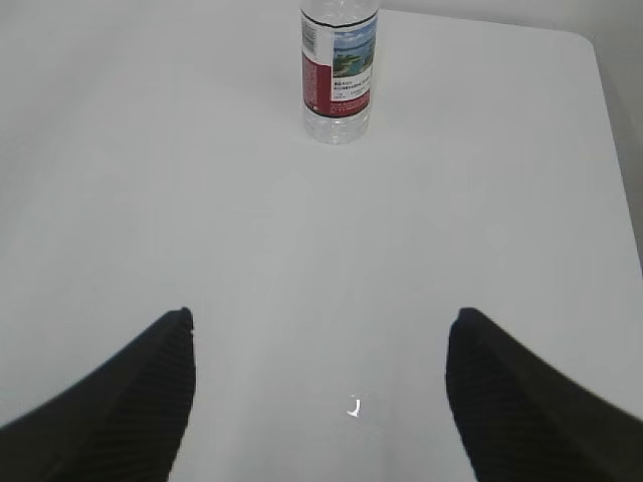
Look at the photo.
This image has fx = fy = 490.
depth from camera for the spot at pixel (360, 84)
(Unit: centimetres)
41.7cm.
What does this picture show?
A clear plastic bottle with a red and white label stands near the far edge of a white table, with two dark gripper fingers at the bottom of the view.
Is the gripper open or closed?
The gripper is open.
